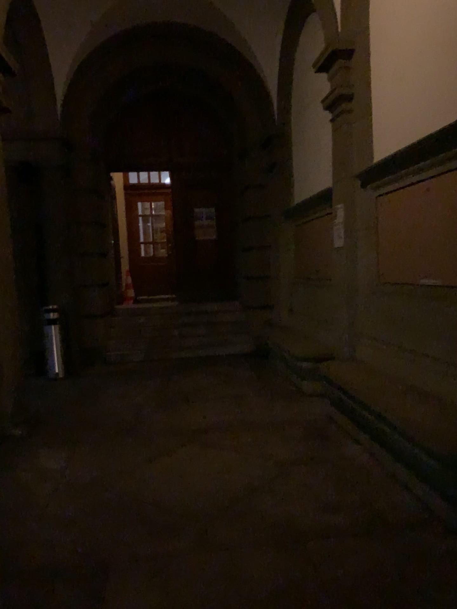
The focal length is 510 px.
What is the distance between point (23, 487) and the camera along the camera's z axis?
137 inches

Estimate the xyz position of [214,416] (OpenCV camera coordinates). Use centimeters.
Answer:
(-13, 112, 482)

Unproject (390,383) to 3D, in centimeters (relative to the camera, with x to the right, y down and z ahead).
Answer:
(124, 65, 387)

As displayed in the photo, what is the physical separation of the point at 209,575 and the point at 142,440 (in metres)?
2.02

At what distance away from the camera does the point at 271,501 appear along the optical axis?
3.10 meters

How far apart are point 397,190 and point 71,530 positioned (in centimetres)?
336

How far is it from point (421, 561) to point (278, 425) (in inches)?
82.8

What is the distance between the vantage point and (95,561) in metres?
2.57

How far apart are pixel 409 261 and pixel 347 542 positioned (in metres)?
2.22

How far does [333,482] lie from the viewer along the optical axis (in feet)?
10.9

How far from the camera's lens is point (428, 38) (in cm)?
353

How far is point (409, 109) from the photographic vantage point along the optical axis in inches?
152

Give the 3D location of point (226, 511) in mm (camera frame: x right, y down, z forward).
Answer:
(-8, 1260, 3000)

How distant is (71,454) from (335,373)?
7.32 ft

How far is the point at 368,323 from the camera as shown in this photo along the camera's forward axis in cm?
474

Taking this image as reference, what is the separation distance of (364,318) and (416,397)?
1509 mm

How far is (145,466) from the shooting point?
3.74 m

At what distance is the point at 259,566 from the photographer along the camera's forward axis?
244cm
